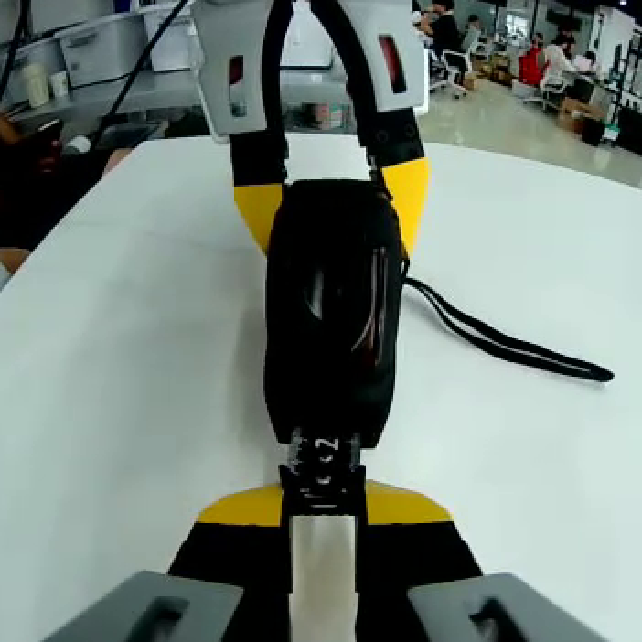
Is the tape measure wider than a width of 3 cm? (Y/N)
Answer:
Y
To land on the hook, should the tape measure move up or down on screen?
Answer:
Down
